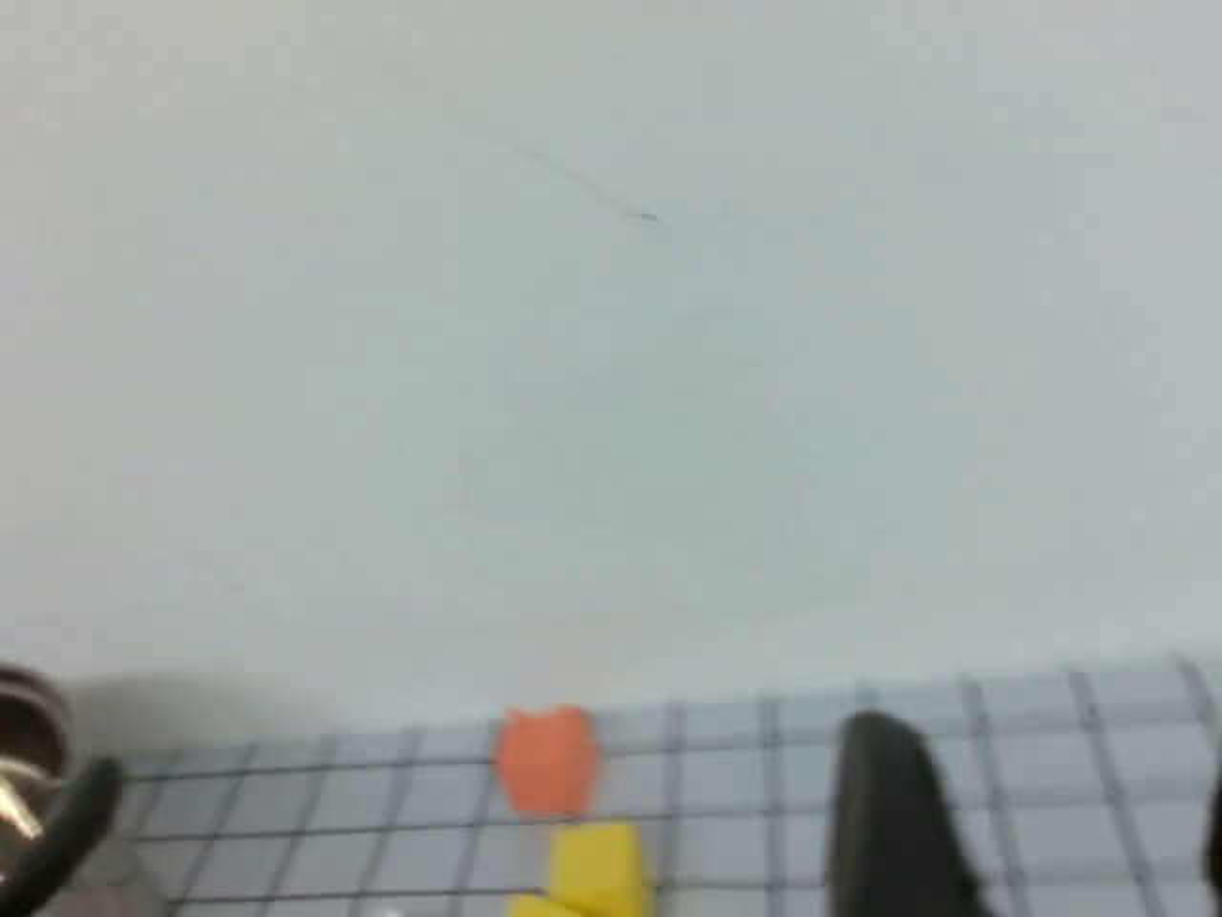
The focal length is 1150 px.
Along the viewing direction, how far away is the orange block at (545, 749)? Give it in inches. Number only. 22.6
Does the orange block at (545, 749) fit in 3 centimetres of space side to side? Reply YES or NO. NO.
